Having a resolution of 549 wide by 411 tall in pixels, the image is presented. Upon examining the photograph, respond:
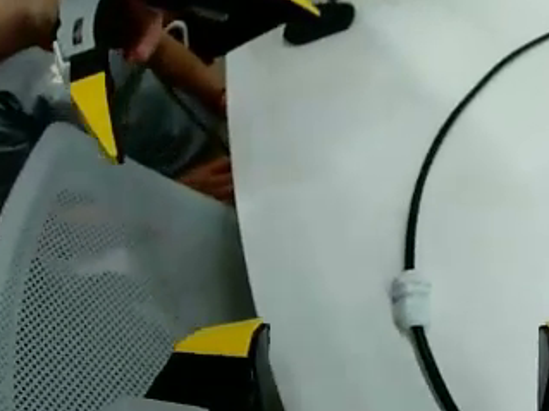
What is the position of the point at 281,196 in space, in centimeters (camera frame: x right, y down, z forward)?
(0.6, -0.7, 30.0)

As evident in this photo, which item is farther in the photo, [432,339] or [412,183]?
[412,183]

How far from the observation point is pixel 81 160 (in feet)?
0.850

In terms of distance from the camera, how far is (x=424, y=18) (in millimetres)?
364

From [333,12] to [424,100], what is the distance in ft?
0.716

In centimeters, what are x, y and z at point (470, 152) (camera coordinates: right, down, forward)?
(14.2, -3.7, 23.6)

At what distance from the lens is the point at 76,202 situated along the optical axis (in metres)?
0.244

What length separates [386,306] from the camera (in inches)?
8.16

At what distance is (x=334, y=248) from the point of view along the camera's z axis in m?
0.248

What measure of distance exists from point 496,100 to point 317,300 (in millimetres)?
213

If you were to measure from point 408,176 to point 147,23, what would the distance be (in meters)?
0.226

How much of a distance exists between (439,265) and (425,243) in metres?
0.019

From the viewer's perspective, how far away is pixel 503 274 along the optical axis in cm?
18.0

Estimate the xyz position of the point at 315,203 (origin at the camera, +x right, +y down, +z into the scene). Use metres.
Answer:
(0.032, -0.001, 0.279)

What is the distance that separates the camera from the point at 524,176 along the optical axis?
0.204 meters

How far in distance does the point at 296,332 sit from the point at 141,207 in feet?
0.503

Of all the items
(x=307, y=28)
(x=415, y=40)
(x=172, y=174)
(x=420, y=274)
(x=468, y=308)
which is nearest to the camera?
(x=468, y=308)

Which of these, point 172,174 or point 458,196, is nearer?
point 458,196

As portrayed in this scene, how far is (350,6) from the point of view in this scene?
41.6 centimetres

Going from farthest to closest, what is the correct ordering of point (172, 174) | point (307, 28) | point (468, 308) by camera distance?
1. point (172, 174)
2. point (307, 28)
3. point (468, 308)

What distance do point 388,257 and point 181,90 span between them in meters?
0.653

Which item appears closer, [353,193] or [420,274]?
[420,274]

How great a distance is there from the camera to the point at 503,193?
0.674ft
